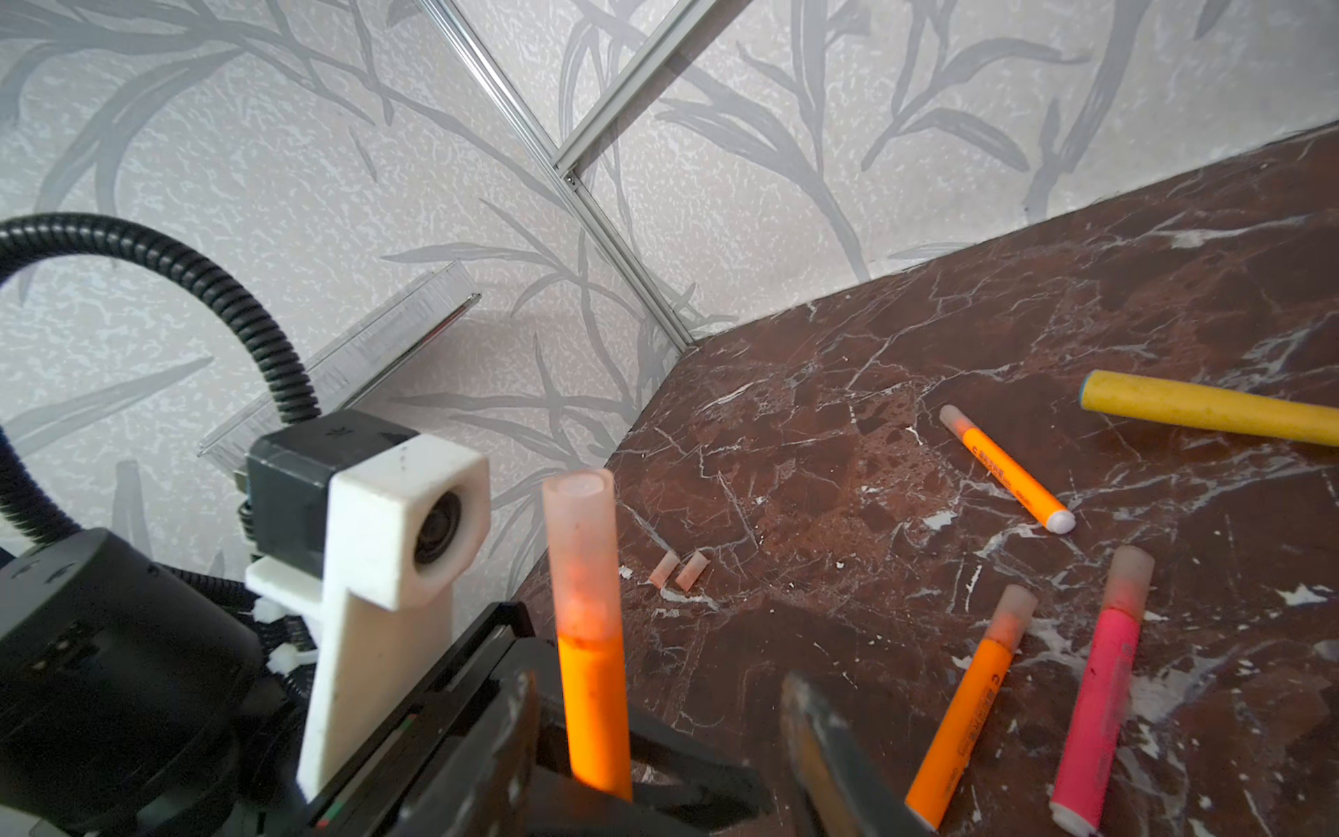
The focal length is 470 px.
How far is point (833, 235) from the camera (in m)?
0.680
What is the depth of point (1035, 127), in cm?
48.5
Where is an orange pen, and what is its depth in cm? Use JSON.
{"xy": [1039, 501], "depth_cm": 29.6}
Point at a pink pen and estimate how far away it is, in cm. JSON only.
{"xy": [1104, 692], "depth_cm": 21.8}
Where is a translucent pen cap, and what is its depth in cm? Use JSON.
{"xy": [950, 413], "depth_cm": 38.7}
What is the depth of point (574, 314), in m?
0.873
